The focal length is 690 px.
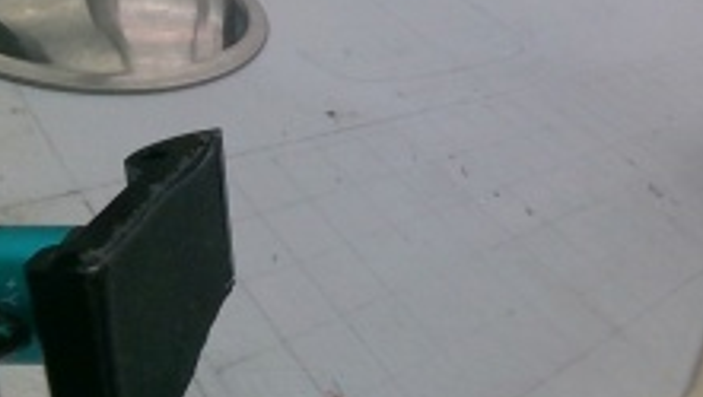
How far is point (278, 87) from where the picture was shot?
297 millimetres

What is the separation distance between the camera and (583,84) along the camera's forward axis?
0.37 m

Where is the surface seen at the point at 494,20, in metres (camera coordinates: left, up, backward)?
(-0.089, 0.110, -0.412)

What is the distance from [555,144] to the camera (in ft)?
1.02

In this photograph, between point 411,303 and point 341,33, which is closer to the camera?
point 411,303

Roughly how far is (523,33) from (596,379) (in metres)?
0.25

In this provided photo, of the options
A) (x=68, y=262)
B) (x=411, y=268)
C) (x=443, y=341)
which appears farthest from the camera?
(x=411, y=268)

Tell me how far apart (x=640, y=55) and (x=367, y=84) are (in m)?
0.21

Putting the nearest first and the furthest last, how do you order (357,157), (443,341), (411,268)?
1. (443,341)
2. (411,268)
3. (357,157)

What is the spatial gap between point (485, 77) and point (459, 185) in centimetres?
10.0

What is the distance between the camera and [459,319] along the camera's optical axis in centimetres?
21.6

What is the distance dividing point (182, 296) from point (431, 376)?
4.99 inches

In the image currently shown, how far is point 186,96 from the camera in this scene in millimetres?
276

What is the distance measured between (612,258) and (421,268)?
0.08 metres

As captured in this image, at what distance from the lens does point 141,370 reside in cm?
7.4

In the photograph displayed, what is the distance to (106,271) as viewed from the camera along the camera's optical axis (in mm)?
67

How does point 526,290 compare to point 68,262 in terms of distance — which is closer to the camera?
point 68,262

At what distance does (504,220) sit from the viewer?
10.19 inches

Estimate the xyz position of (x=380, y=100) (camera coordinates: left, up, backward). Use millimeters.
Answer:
(-13, 44, -308)

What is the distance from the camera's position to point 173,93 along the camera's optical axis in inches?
10.88

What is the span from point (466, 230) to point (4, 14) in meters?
0.20

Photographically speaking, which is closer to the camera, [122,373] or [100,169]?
[122,373]

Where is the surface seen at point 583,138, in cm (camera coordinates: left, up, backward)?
(-11.2, 2.9, -32.2)
